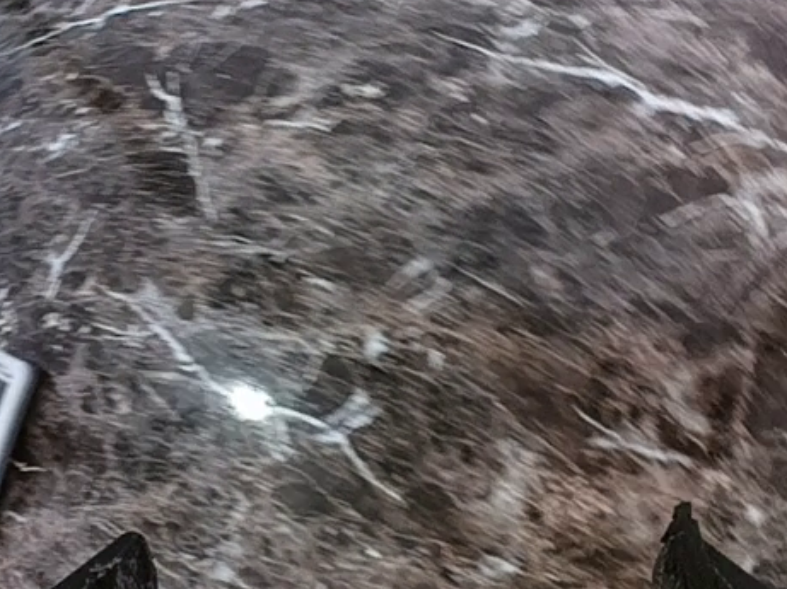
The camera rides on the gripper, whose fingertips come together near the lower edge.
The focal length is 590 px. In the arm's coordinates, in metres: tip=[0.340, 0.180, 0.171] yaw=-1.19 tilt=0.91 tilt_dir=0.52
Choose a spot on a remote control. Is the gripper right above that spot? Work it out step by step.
Remote control: at (2, 384)
Going straight down, the gripper lands at: (471, 551)
Error right in the image ≈ -0.276 m
Error up in the image ≈ 0.077 m
Image right, in the arm's axes = (cos(yaw), sin(yaw)) = (cos(-1.19), sin(-1.19)) = (0.372, -0.928)
Image up, in the arm's axes = (-sin(yaw), cos(yaw)) = (0.928, 0.372)
Move = error right × image right + error up × image up = -0.276 × (0.372, -0.928) + 0.077 × (0.928, 0.372) = (-0.031, 0.285) m
New position = tip + move = (0.340, 0.180) + (-0.031, 0.285) = (0.309, 0.465) m
Length of the move = √((-0.031)² + 0.285²) = 0.287 m
Lined up (within 0.02 m)? 0.287 ≥ 0.02, so no
